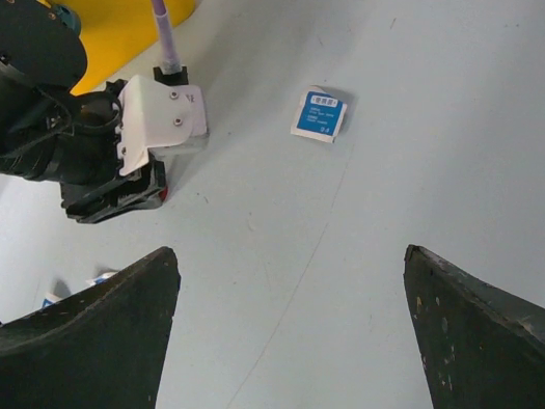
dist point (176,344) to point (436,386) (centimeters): 34.3
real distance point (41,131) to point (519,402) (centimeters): 27.7
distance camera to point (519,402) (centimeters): 7.3
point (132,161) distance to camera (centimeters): 31.4
